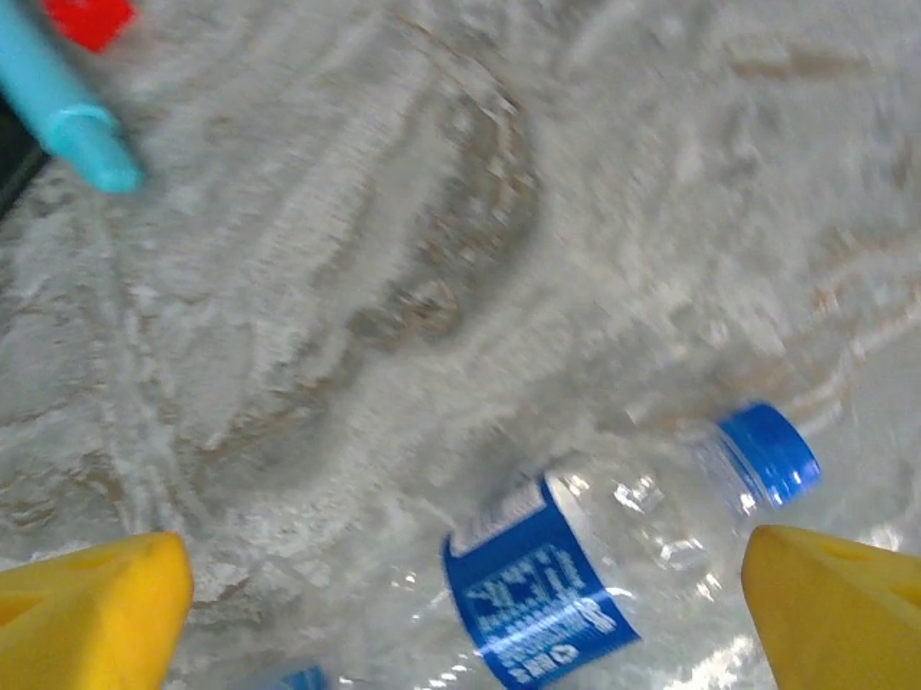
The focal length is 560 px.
To reach the blue cap at pixel <772, 446>, the blue-labelled bottle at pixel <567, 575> would have to move horizontally in the image, toward the right.
Sliding the blue cap at pixel <772, 446> over to the blue-labelled bottle would move it in the image in this vertical direction: down.
